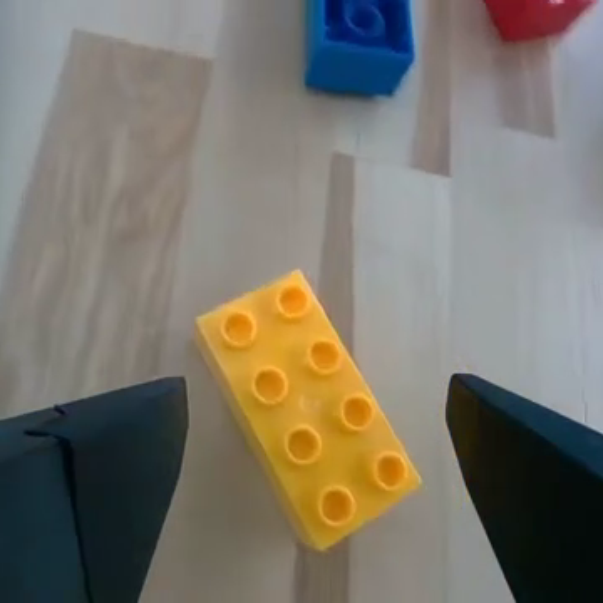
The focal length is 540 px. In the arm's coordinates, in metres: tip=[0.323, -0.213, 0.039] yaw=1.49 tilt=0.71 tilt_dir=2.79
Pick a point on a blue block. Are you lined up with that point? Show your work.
Blue block: at (359, 30)
Where the gripper would land if lowered vertically: (289, 417)
Gap right in the image ≈ 0.024 m
Gap up in the image ≈ 0.123 m
Image right, in the arm's axes = (cos(yaw), sin(yaw)) = (cos(1.49), sin(1.49)) = (0.081, 0.997)
Image up, in the arm's axes = (-sin(yaw), cos(yaw)) = (-0.997, 0.081)
Move = gap right × image right + gap up × image up = 0.024 × (0.081, 0.997) + 0.123 × (-0.997, 0.081) = (-0.121, 0.034) m
New position = tip + move = (0.323, -0.213) + (-0.121, 0.034) = (0.202, -0.179) m
Length of the move = √((-0.121)² + 0.034²) = 0.126 m
Lined up (within 0.02 m)? 0.126 ≥ 0.02, so no
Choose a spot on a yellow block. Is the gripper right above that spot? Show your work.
Yellow block: at (329, 451)
Where the gripper would land if lowered vertically: (289, 417)
Gap right in the image ≈ 0.010 m
Gap up in the image ≈ -0.008 m
Image right, in the arm's axes = (cos(yaw), sin(yaw)) = (cos(1.49), sin(1.49)) = (0.081, 0.997)
Image up, in the arm's axes = (-sin(yaw), cos(yaw)) = (-0.997, 0.081)
Move = gap right × image right + gap up × image up = 0.010 × (0.081, 0.997) + (-0.008) × (-0.997, 0.081) = (0.009, 0.009) m
New position = tip + move = (0.323, -0.213) + (0.009, 0.009) = (0.332, -0.204) m
Length of the move = √(0.009² + 0.009²) = 0.013 m
Lined up (within 0.02 m)? 0.013 < 0.02, so yes
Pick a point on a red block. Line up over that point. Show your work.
Red block: at (535, 25)
Where the gripper would land if lowered vertically: (289, 417)
Gap right in the image ≈ 0.103 m
Gap up in the image ≈ 0.154 m
Image right, in the arm's axes = (cos(yaw), sin(yaw)) = (cos(1.49), sin(1.49)) = (0.081, 0.997)
Image up, in the arm's axes = (-sin(yaw), cos(yaw)) = (-0.997, 0.081)
Move = gap right × image right + gap up × image up = 0.103 × (0.081, 0.997) + 0.154 × (-0.997, 0.081) = (-0.145, 0.115) m
New position = tip + move = (0.323, -0.213) + (-0.145, 0.115) = (0.178, -0.098) m
Length of the move = √((-0.145)² + 0.115²) = 0.185 m
Lined up before moving (within 0.02 m)? 0.185 ≥ 0.02, so no
